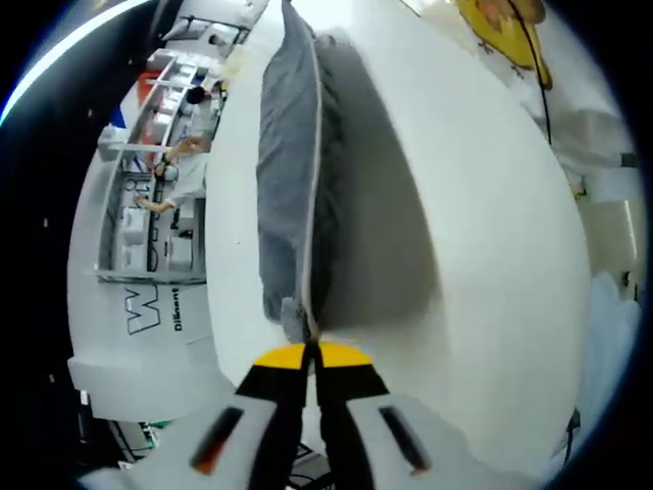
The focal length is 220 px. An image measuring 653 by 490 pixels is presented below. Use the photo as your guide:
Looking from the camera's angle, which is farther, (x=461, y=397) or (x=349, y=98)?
(x=349, y=98)

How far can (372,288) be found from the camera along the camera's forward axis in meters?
0.220

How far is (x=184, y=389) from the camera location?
1652mm

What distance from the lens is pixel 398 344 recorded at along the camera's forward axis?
0.189 meters

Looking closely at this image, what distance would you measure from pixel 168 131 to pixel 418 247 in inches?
135.90

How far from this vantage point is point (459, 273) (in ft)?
0.488

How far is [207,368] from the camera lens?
194.5 cm

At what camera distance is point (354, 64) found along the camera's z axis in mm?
239

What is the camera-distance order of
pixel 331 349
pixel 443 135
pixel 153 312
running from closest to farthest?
1. pixel 331 349
2. pixel 443 135
3. pixel 153 312

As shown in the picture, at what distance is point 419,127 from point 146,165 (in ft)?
11.115

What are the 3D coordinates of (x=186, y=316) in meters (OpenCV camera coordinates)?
(-1.493, 0.781, 1.940)

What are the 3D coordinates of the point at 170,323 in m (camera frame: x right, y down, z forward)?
(-1.696, 0.867, 1.873)

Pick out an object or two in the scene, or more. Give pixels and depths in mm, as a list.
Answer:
- fluffy grey towel (289,153): 338 mm
- white bench (490,235): 129 mm

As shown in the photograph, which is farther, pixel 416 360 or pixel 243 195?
pixel 243 195

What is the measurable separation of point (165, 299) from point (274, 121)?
2419 millimetres

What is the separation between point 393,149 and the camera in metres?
0.201

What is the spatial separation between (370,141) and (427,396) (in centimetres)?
28.0

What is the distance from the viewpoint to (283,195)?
0.343m
